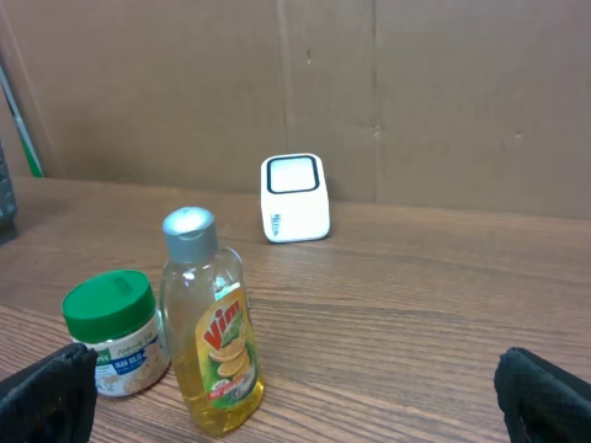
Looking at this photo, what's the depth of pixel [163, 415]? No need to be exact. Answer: The distance between the lens and pixel [163, 415] is 31 centimeters.
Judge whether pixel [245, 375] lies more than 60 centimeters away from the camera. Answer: No.
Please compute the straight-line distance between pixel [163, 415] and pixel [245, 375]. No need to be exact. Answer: The straight-line distance between pixel [163, 415] and pixel [245, 375] is 8 centimeters.
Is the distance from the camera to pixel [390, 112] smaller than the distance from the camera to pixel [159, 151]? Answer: Yes.
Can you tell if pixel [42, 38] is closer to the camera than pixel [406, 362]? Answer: No.
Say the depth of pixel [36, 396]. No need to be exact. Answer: From the viewpoint of this photo, pixel [36, 396] is 8 centimeters away.
